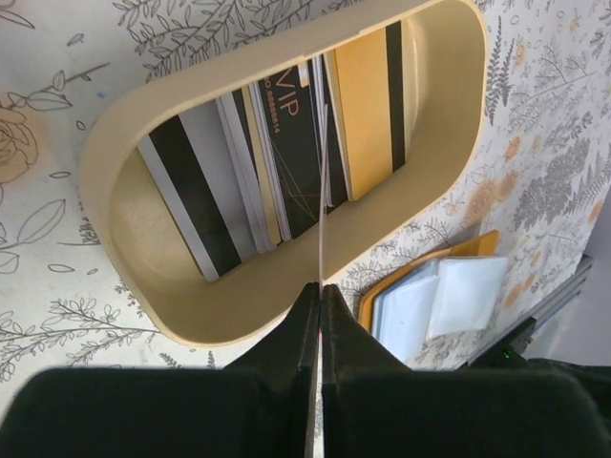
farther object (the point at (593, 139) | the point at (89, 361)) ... point at (593, 139)
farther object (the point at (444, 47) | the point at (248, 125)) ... point at (444, 47)
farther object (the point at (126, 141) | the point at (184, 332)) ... point at (184, 332)
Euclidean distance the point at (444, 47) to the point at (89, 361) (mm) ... 226
